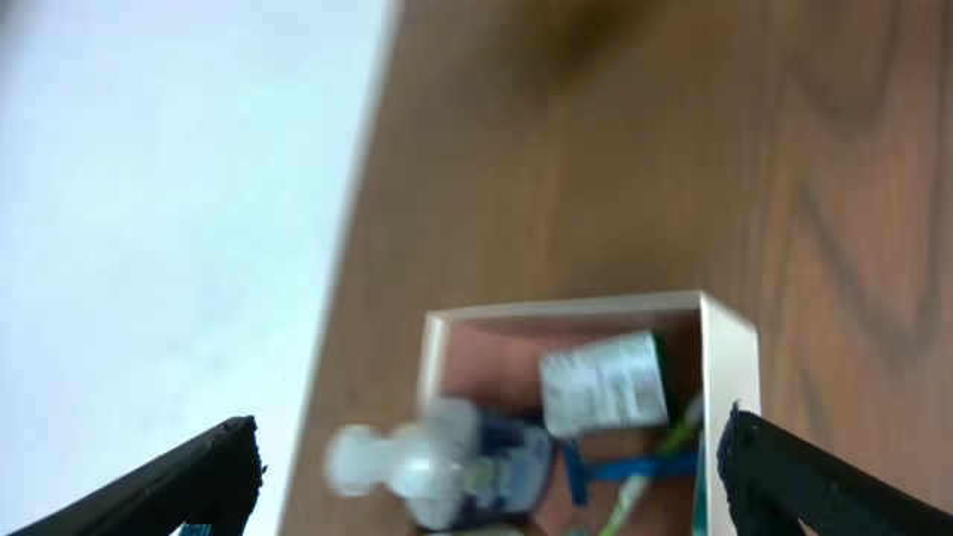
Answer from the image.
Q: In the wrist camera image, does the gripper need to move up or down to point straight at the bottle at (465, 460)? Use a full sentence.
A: Per the wrist feed, pointing the jaws at the bottle at (465, 460) needs a move down.
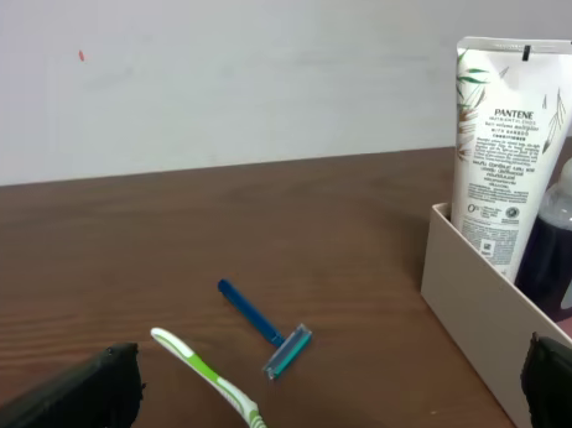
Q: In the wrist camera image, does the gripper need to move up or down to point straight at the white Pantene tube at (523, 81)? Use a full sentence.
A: Per the wrist feed, pointing the jaws at the white Pantene tube at (523, 81) needs a move up.
